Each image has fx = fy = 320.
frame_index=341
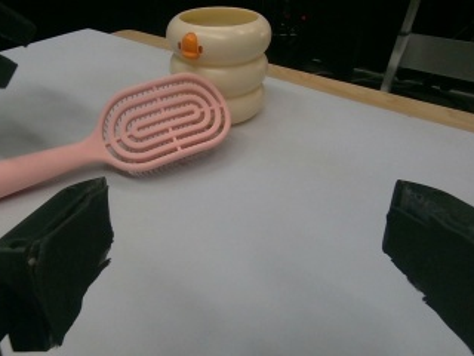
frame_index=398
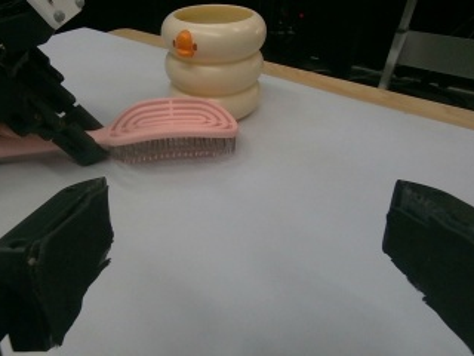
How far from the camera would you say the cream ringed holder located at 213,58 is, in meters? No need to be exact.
It's 0.29 m away.
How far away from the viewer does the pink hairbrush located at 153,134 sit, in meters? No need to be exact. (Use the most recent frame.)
About 0.26 m from the camera.
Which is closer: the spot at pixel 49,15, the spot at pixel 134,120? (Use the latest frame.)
The spot at pixel 49,15 is closer.
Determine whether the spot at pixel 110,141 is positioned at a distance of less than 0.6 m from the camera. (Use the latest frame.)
yes
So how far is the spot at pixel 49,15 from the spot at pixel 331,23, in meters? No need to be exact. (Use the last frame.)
About 1.85 m apart.
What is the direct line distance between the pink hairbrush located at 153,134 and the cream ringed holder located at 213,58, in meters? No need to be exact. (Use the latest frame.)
Just about 0.09 m.
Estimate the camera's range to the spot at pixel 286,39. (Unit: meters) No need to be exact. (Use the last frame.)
Approximately 1.85 m.
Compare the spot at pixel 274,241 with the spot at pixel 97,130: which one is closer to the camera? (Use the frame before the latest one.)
Looks like the spot at pixel 274,241.
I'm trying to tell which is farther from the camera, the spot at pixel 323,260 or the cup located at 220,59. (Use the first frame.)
The cup located at 220,59, by depth.
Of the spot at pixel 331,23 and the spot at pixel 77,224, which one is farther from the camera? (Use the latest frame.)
The more distant is the spot at pixel 331,23.
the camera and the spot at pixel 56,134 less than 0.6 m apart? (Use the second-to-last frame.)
yes
